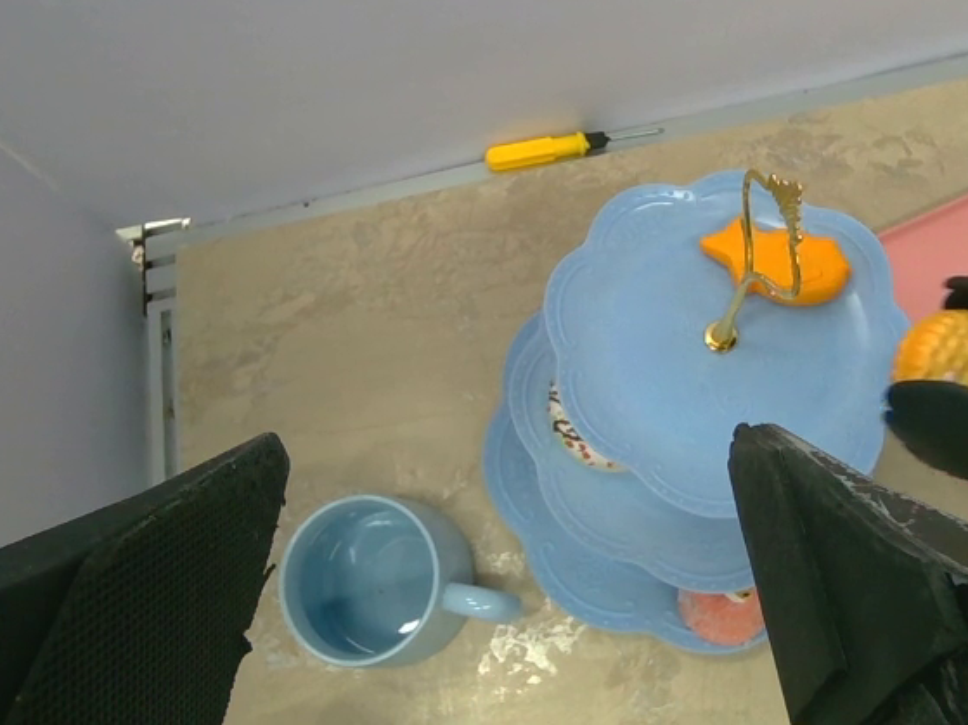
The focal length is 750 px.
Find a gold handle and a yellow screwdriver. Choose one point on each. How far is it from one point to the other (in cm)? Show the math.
Gold handle: at (783, 198), depth ~ 32.5 cm
Yellow screwdriver: at (534, 153), depth ~ 60.3 cm
Difference across the image ~ 14.3 cm
Depth difference = 60.3 - 32.5 = 27.8 cm
Distance = sqrt(difference across the image**2 + depth difference**2) = sqrt(14.3**2 + 27.8**2) = 31.3 cm
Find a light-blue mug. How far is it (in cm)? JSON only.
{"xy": [381, 596], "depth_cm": 46.9}
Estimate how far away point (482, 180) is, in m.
0.596
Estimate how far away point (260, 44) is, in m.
0.473
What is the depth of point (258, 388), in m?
0.542
